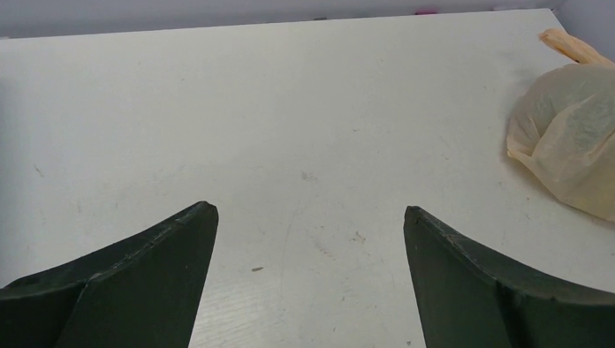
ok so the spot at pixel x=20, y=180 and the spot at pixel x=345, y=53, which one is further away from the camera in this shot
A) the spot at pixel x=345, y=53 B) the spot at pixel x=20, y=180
A) the spot at pixel x=345, y=53
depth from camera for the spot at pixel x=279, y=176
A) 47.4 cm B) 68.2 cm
A) 47.4 cm
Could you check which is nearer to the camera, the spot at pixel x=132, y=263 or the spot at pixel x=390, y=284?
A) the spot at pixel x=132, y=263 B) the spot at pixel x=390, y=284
A) the spot at pixel x=132, y=263
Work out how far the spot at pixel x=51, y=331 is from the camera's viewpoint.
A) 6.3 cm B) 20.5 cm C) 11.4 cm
A) 6.3 cm
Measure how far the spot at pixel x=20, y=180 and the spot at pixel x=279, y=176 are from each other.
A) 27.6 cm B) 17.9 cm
A) 27.6 cm
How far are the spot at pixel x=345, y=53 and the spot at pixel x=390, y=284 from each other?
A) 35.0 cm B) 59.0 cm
A) 35.0 cm
